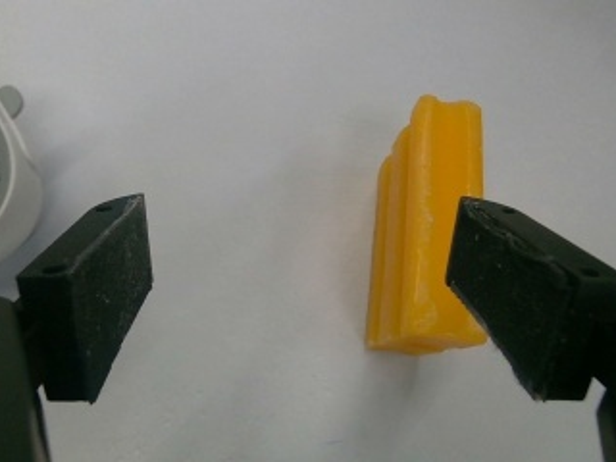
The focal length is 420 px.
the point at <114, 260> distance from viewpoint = 8 cm.
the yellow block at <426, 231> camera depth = 17 cm.
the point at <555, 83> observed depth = 29 cm.
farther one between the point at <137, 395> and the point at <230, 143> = The point at <230, 143>.
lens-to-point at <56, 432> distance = 19 cm.
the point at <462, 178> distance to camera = 18 cm.
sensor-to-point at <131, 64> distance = 26 cm.
